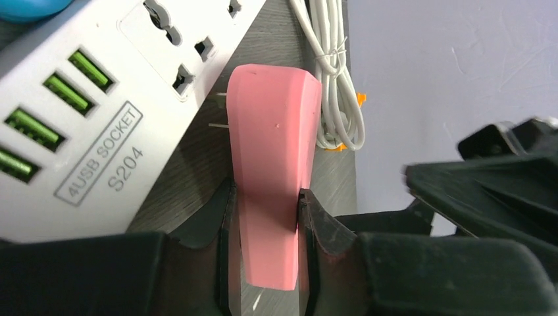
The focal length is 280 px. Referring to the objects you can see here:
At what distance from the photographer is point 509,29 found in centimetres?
34.8

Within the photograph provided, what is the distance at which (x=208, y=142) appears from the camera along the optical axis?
16.4 centimetres

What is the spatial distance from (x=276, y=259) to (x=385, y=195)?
40.7 centimetres

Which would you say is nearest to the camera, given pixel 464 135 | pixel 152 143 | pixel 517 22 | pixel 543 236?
pixel 152 143

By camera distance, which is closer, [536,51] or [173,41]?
[173,41]

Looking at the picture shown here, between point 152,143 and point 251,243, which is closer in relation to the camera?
point 152,143

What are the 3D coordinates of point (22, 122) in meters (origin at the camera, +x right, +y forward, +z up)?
(-0.059, 0.065, 0.008)

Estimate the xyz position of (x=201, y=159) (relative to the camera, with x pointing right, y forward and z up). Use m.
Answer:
(-0.044, 0.160, -0.001)

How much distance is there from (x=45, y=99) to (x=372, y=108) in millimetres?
446

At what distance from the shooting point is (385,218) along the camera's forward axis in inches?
8.63

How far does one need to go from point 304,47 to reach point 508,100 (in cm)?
30.3

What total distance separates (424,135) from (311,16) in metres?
0.287

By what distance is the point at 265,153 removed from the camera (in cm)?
11.8

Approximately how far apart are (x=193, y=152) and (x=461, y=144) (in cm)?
23.8

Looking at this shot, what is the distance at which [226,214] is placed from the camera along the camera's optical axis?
0.101m

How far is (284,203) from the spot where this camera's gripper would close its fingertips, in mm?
21

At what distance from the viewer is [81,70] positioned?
0.247 ft

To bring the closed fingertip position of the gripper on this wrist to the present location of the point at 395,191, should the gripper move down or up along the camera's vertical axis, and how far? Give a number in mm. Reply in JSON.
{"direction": "down", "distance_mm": 39}

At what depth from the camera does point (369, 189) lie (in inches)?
20.34

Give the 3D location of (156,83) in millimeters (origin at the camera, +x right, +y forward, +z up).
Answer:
(-39, 90, 24)

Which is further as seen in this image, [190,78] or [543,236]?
[543,236]

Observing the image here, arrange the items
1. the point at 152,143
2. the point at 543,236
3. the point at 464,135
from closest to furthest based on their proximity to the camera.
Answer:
1. the point at 152,143
2. the point at 543,236
3. the point at 464,135

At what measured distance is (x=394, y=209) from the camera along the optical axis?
510 mm

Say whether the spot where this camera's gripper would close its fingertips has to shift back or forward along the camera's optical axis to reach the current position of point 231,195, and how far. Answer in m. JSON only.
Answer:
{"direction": "back", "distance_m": 0.028}

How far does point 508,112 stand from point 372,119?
0.586ft

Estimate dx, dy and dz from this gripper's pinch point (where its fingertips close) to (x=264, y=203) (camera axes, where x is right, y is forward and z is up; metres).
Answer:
(-0.003, -0.019, -0.002)

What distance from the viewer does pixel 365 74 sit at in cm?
44.2
